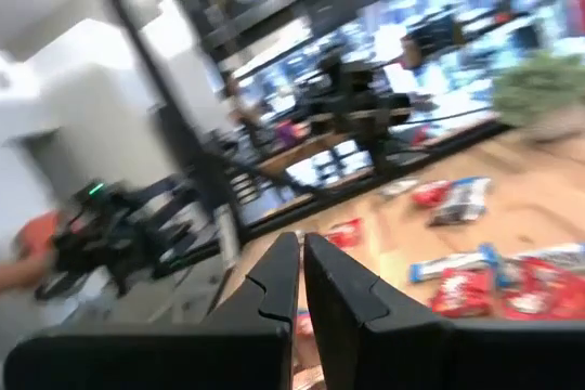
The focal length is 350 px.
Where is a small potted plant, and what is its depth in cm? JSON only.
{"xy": [542, 88], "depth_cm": 53.2}
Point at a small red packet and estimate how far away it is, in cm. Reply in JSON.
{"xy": [460, 299], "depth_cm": 32.7}
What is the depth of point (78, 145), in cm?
432.6
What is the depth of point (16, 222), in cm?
367.3
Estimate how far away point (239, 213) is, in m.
0.844
